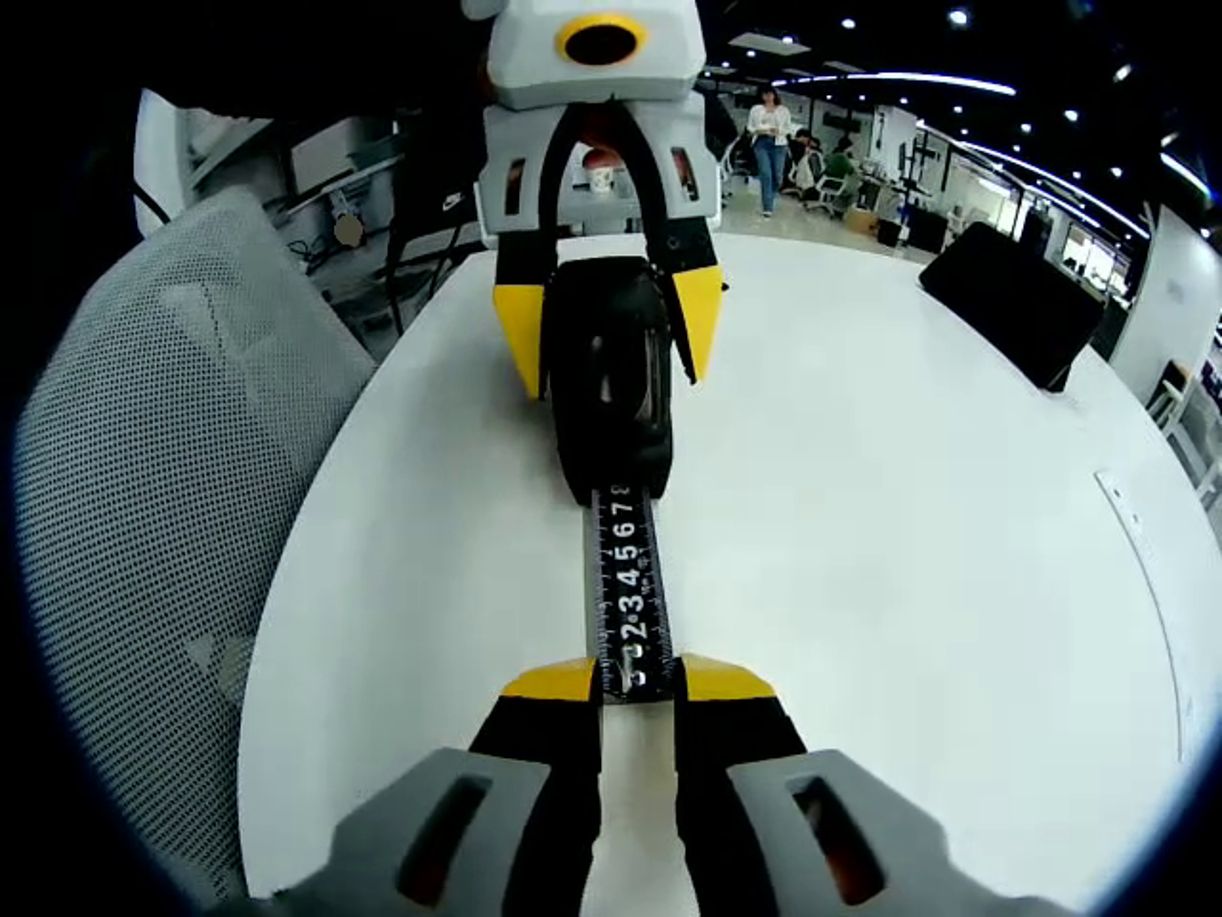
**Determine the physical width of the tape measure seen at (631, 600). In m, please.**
Probably around 0.023 metres.

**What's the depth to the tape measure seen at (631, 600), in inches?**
It's about 5.0 inches away.

